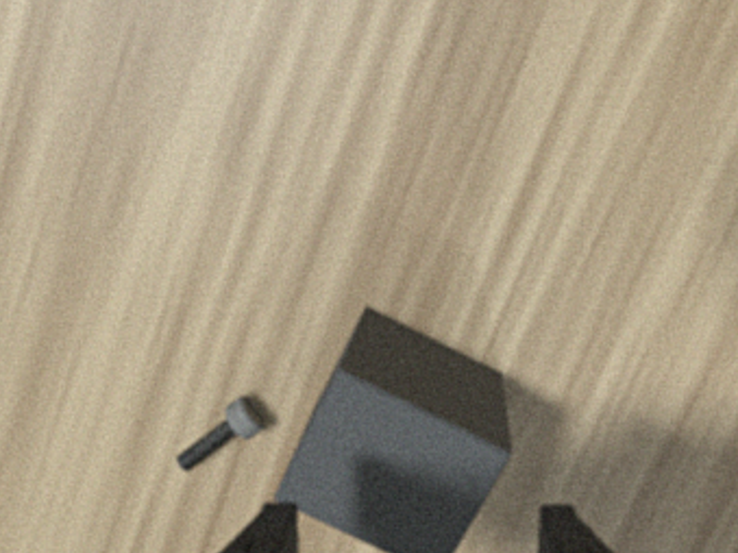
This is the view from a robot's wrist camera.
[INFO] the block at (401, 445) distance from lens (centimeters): 18.7
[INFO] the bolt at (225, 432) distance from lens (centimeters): 24.0
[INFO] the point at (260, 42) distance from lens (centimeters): 22.2
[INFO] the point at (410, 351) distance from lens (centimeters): 21.6
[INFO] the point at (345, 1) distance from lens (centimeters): 21.7
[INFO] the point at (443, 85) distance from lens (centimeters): 21.9
